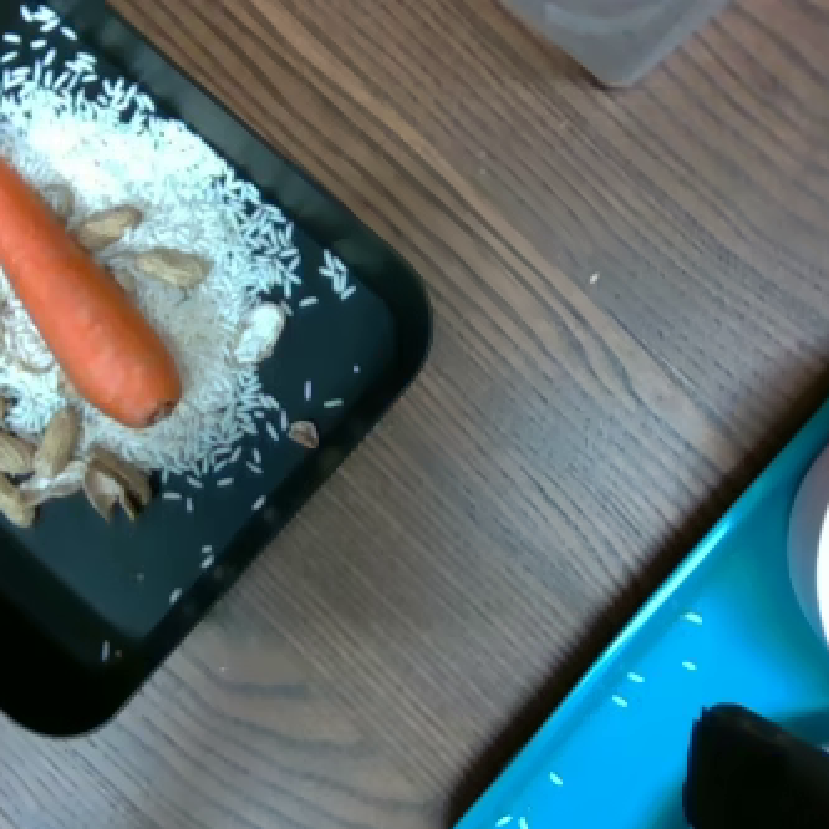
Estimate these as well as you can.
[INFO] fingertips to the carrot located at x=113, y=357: 0.168 metres.
